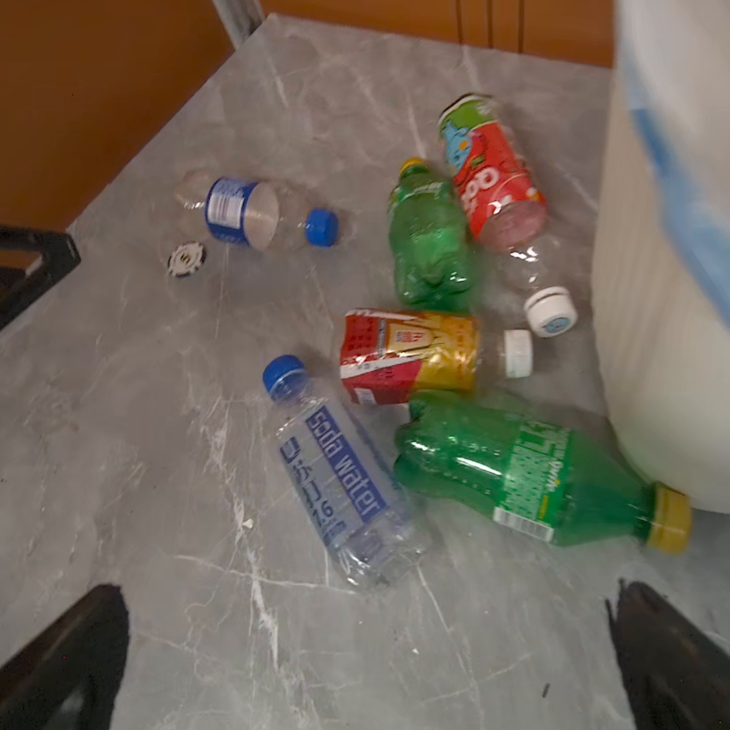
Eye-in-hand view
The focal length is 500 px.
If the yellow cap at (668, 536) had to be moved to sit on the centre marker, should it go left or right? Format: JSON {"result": "left"}
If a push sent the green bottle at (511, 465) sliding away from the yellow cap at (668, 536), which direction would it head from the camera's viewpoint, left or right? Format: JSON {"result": "left"}
